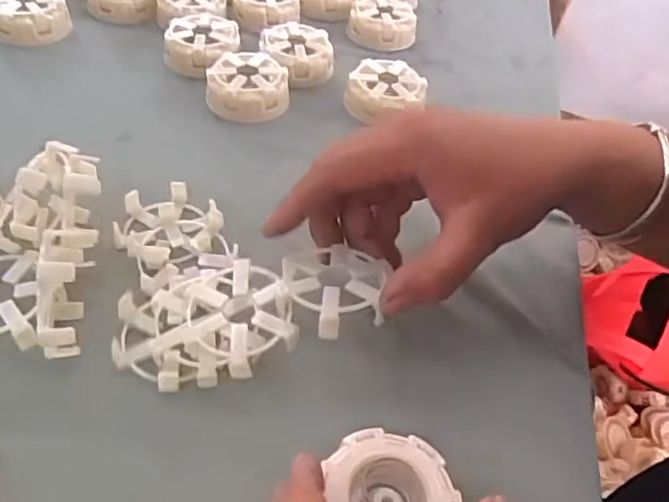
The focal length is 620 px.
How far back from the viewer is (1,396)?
292mm

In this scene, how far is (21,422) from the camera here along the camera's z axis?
11.29 inches

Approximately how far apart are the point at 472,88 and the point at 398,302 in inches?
11.90

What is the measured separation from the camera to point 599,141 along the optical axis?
12.62 inches

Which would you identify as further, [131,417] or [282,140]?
[282,140]

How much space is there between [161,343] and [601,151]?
0.239 meters

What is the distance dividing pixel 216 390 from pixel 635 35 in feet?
6.561

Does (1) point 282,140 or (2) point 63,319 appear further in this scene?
(1) point 282,140

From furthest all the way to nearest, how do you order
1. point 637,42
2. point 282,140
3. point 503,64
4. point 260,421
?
point 637,42 → point 503,64 → point 282,140 → point 260,421

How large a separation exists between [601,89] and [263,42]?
5.198ft

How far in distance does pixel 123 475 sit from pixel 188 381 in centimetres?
5.1

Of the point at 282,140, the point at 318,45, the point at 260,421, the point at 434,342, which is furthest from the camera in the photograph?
the point at 318,45

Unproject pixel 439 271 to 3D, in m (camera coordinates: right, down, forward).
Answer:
(0.049, 0.009, 0.292)

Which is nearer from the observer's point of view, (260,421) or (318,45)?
(260,421)

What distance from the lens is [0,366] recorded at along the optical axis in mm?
301

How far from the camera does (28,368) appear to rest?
0.303 m

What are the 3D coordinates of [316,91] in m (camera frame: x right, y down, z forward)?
(-0.015, -0.130, 0.500)

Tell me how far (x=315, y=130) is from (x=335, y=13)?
0.577 feet

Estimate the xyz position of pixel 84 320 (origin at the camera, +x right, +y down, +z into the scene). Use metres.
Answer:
(-0.129, 0.036, 0.323)

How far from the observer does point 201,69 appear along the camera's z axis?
1.591ft

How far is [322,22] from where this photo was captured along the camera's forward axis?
1.904 ft

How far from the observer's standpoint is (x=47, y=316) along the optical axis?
27.8 centimetres

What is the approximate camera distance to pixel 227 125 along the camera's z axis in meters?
0.458
